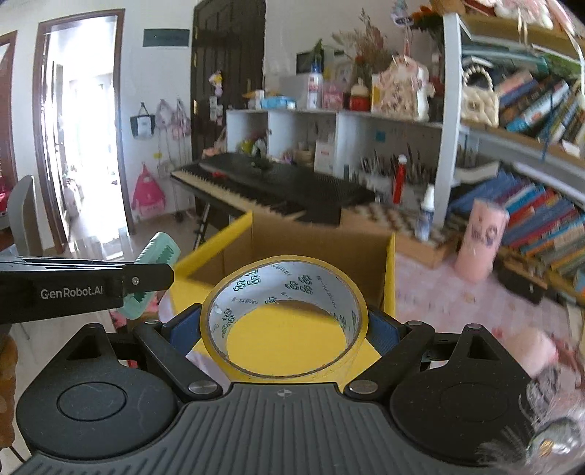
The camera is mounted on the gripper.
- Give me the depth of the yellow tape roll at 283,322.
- 0.244 metres
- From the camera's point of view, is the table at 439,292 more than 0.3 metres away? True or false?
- true
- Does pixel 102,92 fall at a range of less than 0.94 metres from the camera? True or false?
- false
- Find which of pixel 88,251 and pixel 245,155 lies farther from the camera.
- pixel 88,251
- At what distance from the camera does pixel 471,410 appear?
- 0.040 metres
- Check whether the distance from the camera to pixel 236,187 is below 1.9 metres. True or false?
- true
